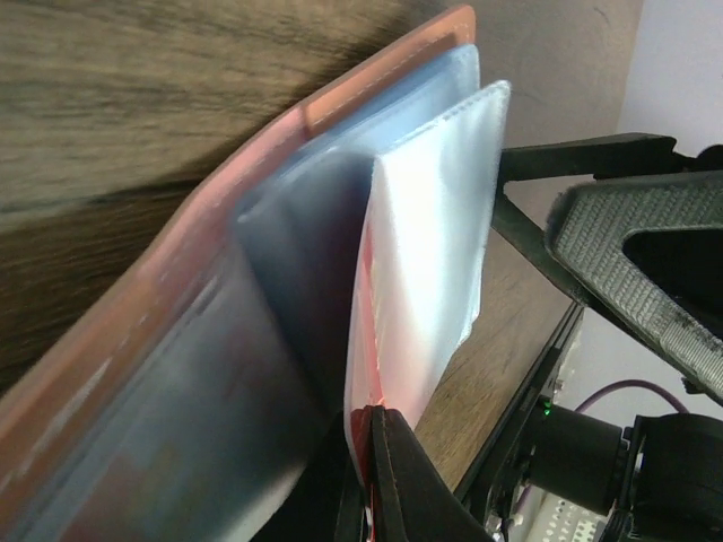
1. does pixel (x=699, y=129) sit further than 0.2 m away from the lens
Yep
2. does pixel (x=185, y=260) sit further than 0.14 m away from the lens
Nope
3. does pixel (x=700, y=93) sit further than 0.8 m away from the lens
Nope
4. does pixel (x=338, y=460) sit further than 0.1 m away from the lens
Nope
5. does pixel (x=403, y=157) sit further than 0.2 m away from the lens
Nope
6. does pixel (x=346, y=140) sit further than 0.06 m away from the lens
Yep
